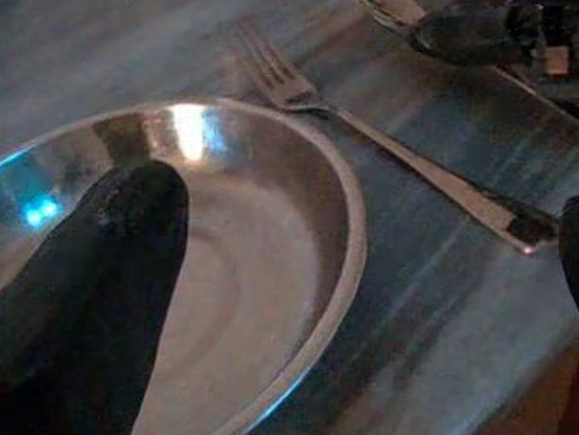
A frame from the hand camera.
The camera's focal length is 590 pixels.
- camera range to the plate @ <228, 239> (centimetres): 21.2
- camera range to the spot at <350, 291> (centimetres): 15.8
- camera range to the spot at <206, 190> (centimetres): 22.6
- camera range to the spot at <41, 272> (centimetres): 7.0
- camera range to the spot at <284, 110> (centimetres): 27.1
